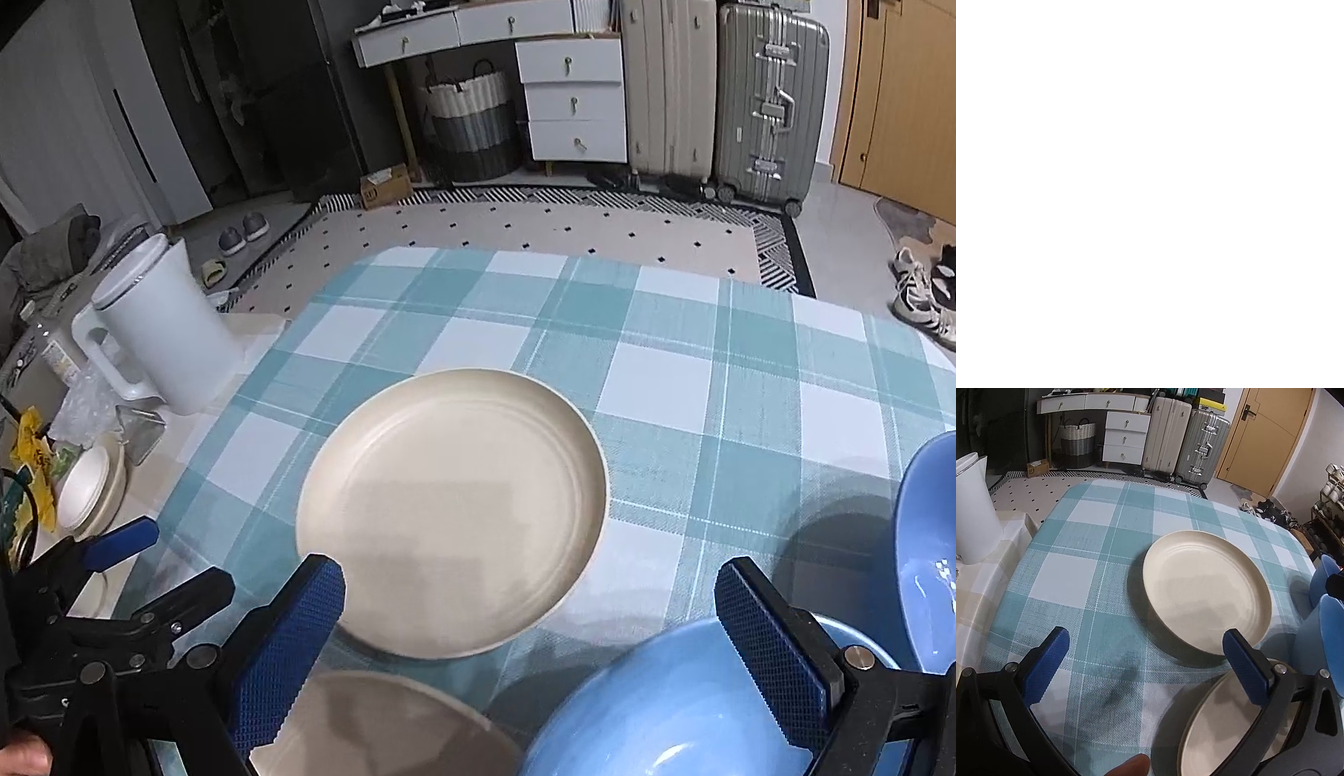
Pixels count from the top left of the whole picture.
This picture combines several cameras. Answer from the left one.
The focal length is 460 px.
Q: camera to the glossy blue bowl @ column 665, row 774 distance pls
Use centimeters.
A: 15.9 cm.
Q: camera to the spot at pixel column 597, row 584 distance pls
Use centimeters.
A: 24.8 cm.
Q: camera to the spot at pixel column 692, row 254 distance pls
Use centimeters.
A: 124.9 cm.
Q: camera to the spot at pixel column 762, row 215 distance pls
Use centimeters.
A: 135.7 cm.
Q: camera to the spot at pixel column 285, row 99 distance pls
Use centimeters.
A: 176.5 cm.
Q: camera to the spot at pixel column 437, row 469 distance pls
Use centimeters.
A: 32.1 cm.
